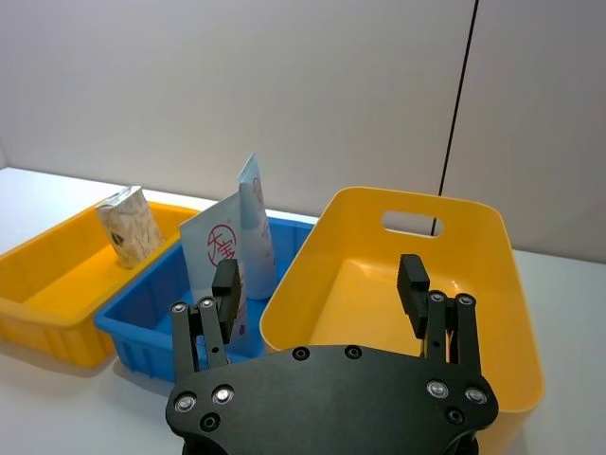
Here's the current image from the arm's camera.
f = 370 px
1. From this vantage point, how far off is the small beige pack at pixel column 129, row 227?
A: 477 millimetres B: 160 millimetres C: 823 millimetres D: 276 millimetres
A: 477 millimetres
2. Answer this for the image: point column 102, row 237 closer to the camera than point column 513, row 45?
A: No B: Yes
A: No
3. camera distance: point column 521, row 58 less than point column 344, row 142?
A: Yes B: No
A: Yes
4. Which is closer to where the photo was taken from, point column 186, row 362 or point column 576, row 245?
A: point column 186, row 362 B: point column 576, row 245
A: point column 186, row 362
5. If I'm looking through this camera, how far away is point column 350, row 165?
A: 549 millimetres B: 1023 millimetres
A: 549 millimetres
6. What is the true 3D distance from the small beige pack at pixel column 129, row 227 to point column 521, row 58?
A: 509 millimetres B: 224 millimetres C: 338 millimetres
A: 509 millimetres
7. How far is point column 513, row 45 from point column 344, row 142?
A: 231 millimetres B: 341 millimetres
A: 231 millimetres
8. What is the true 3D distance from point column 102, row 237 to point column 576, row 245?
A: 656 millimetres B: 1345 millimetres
A: 656 millimetres
